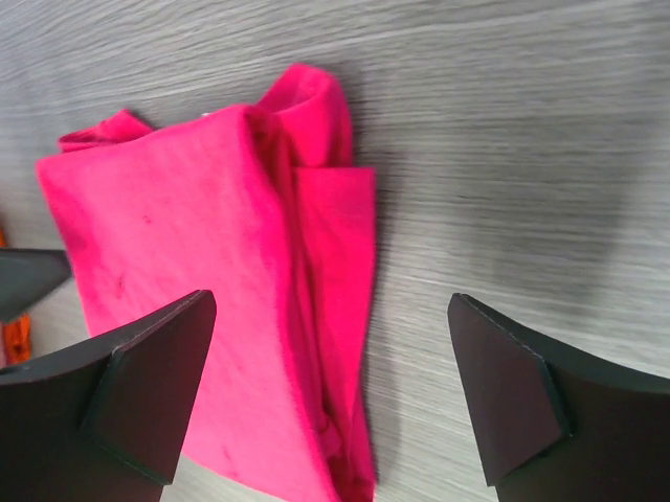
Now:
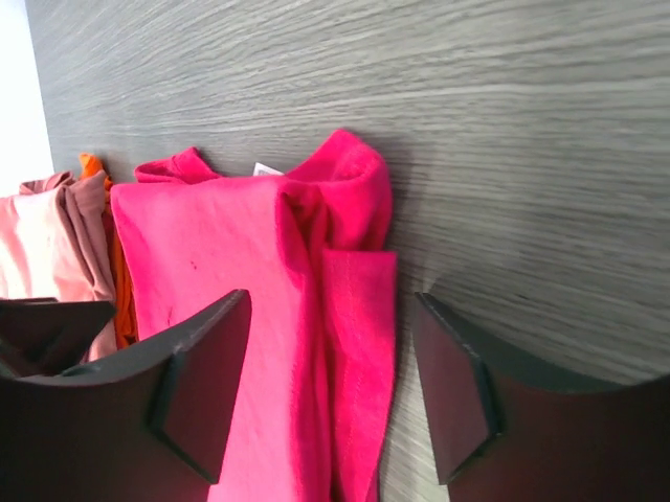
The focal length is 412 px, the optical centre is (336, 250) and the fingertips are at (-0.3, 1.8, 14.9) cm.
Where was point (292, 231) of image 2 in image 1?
[255, 160]
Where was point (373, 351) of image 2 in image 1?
[353, 261]
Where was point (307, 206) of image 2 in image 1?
[268, 132]
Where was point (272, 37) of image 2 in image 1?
out of view
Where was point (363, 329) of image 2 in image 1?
[343, 242]
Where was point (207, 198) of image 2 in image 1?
[157, 145]
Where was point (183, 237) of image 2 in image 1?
[133, 192]
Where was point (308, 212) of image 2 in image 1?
[271, 139]
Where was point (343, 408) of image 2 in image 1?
[326, 322]
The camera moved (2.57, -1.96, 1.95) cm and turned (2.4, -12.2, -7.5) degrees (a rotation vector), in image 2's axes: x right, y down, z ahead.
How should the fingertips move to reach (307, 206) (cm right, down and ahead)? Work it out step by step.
In image 1: (268, 132)
Lens distortion: small
Without the rotation = (268, 132) rotated by (-2.4, 12.2, 7.5) degrees = (371, 149)
Shift in x = 371 − 307 = 64 px
Pixels from centre = 371 − 336 = 35 px
Depth = (focal length × move right − pixels from centre × move ahead) ÷ shift = (412 × 2.57 − 35 × 1.95) ÷ 64 = (1058.84 − 68.25) ÷ 64 = 990.59 ÷ 64 = 15.5 cm
Right of the camera = (x − centre x) × depth ÷ focal length = (307 − 336) × 15.5 ÷ 412 = -1.1 cm
Down from the camera = (y − centre y) × depth ÷ focal length = (206 − 250) × 15.5 ÷ 412 = -1.7 cm
Offset = (right, down, depth) − fingertips = (-1.1, -1.7, 15.5) − (-0.3, 1.8, 14.9) = (-0.8, -3.5, 0.6) cm
If I closed now, would that point be between the fingertips? no
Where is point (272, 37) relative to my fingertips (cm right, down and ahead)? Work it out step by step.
In image 1: out of view, so can't triangulate
Depth by eye ≈ 18.6 cm
Right of the camera ≈ -2.9 cm
Down from the camera ≈ -9.8 cm
Offset = (right, down, depth) − fingertips = (-2.9, -9.8, 18.6) − (-0.3, 1.8, 14.9) = (-2.6, -11.6, 3.7) cm
If I closed now, would that point be between the fingertips? no
